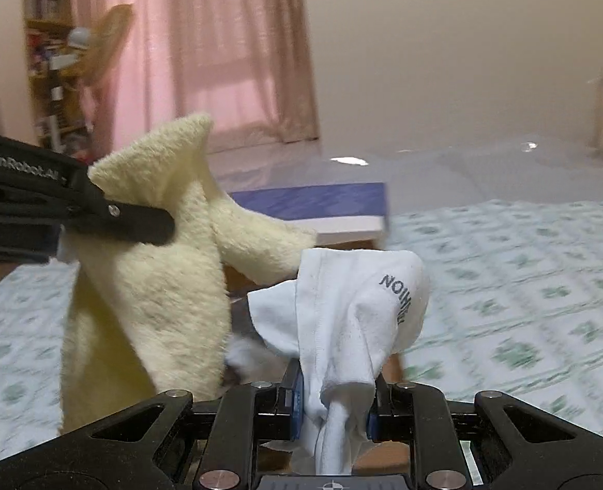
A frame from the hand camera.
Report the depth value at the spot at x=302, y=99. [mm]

Maybe 1962 mm.

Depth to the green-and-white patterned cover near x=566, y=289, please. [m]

Maybe 0.410 m.

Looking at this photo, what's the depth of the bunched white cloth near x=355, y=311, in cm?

11.1 cm or so.

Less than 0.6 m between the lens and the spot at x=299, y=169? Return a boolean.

false

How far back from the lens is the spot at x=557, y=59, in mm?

1189 mm.

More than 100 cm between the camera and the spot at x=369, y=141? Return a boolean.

true

